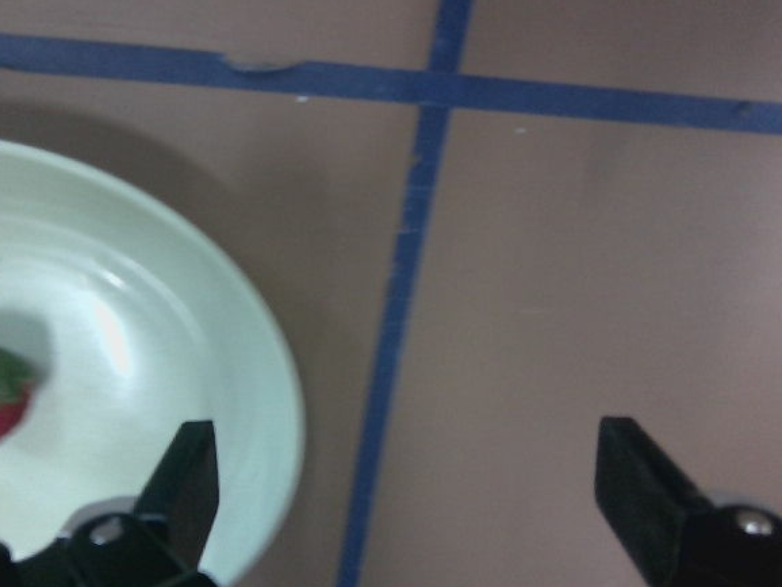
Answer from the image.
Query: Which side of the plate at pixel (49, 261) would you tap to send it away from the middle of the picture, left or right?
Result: Right.
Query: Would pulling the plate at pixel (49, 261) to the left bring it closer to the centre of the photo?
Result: No.
